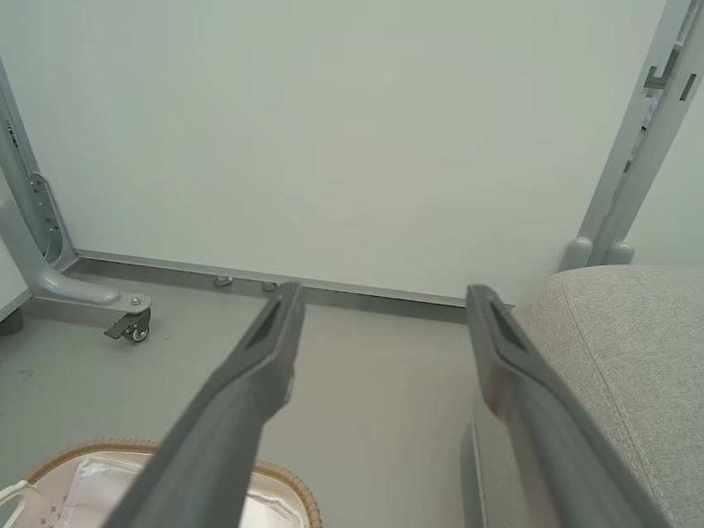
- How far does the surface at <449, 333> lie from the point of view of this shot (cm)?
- 79.8 cm
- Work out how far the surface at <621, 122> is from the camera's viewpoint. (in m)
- 0.560 m
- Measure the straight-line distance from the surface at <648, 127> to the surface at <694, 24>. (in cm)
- 13.5 cm
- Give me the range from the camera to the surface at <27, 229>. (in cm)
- 68.1 cm
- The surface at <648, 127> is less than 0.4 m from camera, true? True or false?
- false
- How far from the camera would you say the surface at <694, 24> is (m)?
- 0.487 m
